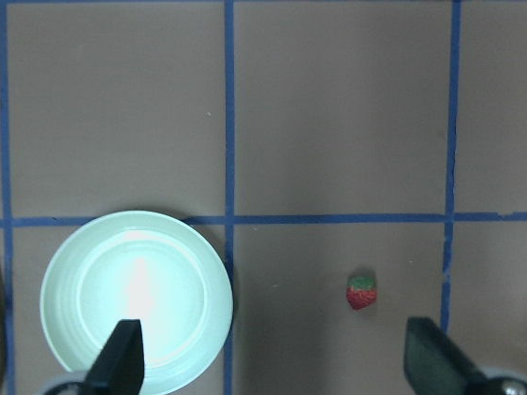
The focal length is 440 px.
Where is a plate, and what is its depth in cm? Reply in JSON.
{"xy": [133, 264], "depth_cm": 46.5}
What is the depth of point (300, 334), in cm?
48.3
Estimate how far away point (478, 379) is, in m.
0.109
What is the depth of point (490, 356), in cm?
49.0
